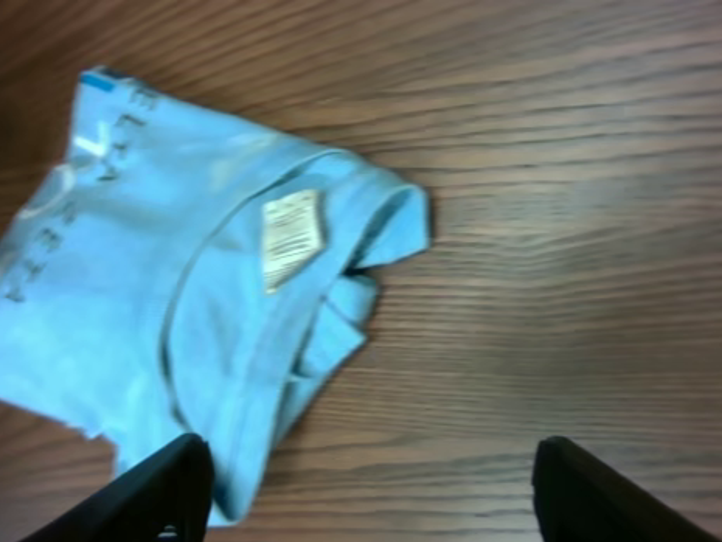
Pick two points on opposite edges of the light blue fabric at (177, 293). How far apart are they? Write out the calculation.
Real span ≈ 18.2 cm
Opposite edges: (97, 433), (271, 130)
Span in pixels = √((271 - 97)² + (433 - 130)²) = 349 px
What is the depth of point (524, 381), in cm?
22.1
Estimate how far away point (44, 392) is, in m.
0.26
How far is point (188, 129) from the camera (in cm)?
25.0
